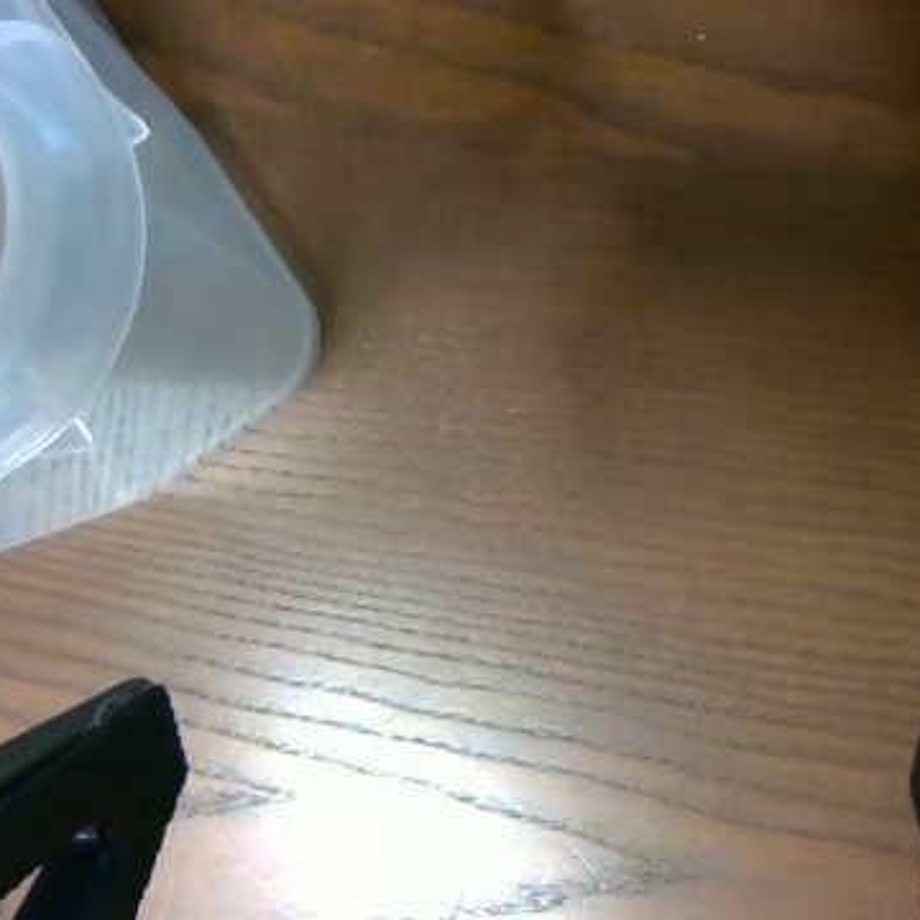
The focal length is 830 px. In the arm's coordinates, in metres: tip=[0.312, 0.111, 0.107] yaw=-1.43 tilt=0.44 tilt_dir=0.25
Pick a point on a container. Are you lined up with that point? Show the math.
Container: pixel (77, 233)
Going straight down, the gripper lands at: (561, 595)
Gap right in the image ≈ -0.047 m
Gap up in the image ≈ 0.058 m
Image right, in the arm's axes = (cos(yaw), sin(yaw)) = (cos(-1.43), sin(-1.43)) = (0.140, -0.990)
Image up, in the arm's axes = (-sin(yaw), cos(yaw)) = (0.990, 0.140)
Move = gap right × image right + gap up × image up = -0.047 × (0.140, -0.990) + 0.058 × (0.990, 0.140) = (0.051, 0.055) m
Target = tip + move = (0.312, 0.111) + (0.051, 0.055) = (0.363, 0.166) m
Length of the move = √(0.051² + 0.055²) = 0.075 m
Lined up (within 0.02 m)? 0.075 ≥ 0.02, so no
